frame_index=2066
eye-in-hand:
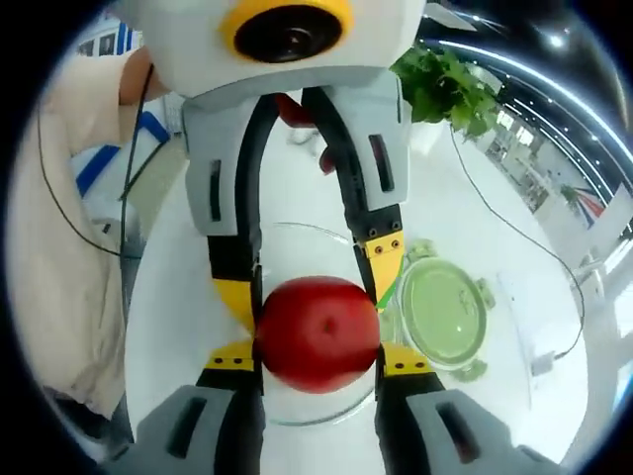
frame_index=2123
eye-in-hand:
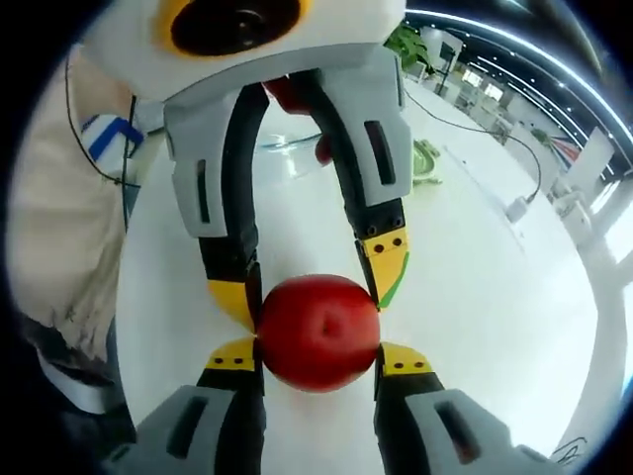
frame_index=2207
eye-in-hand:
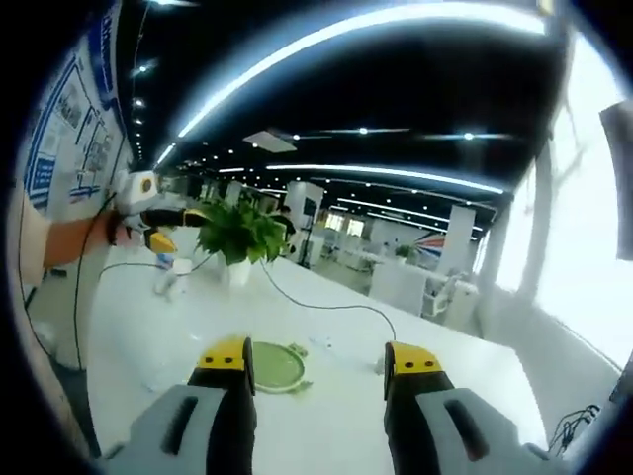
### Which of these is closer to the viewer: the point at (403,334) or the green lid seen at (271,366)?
The green lid seen at (271,366)

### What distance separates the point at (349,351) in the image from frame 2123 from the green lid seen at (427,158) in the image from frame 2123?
33.9 cm

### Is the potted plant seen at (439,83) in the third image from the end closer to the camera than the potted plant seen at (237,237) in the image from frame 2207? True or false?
True

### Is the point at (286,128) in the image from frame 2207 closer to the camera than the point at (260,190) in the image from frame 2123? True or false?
False

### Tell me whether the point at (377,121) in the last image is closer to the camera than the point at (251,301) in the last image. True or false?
False

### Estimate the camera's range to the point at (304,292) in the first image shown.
10.3 cm

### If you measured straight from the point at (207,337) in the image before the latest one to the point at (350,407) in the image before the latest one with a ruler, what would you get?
11.7 cm

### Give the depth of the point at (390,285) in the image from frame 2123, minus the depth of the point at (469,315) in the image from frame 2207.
-217.0 cm

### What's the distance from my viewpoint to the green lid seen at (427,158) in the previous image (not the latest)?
31.2 cm

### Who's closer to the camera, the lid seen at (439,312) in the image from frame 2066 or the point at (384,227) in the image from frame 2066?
The point at (384,227) in the image from frame 2066

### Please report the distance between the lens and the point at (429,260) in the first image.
27.0 cm

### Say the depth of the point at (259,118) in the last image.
333.5 cm

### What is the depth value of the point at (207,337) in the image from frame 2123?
12.7 cm

